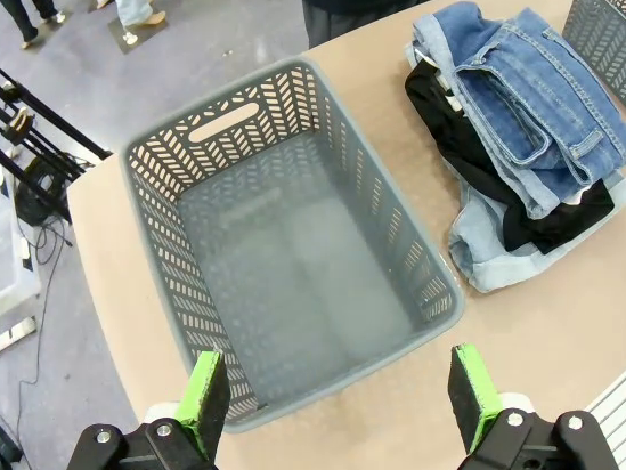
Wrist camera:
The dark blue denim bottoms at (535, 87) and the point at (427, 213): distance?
I get 188 millimeters.
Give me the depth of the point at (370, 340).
About 420 millimeters from the camera.
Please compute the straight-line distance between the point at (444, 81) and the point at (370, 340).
Close to 291 millimeters.
